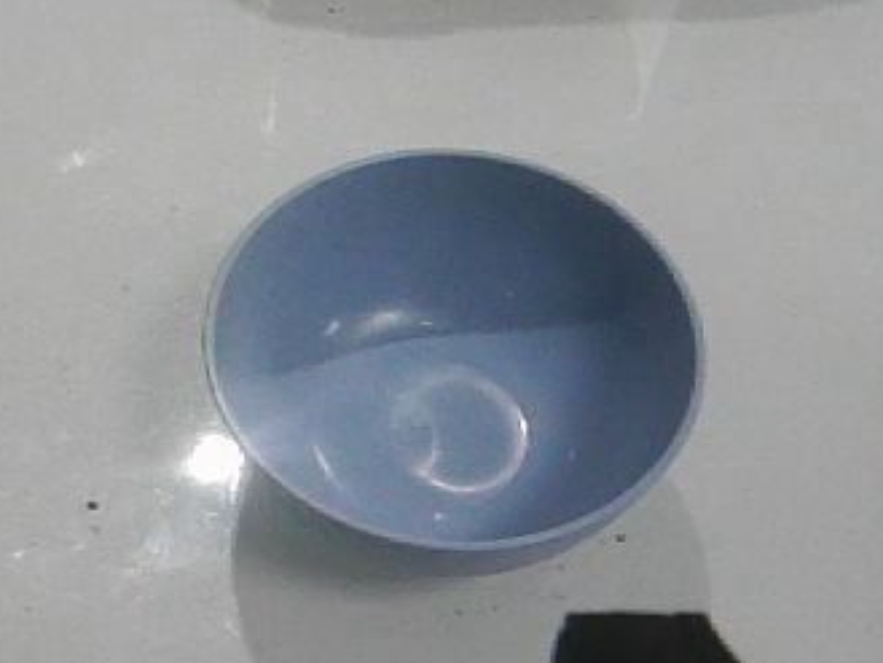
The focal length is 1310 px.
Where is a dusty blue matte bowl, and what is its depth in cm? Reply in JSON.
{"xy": [454, 350], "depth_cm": 41.6}
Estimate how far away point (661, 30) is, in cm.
49.9
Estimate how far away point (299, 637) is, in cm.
37.0
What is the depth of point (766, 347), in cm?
41.8
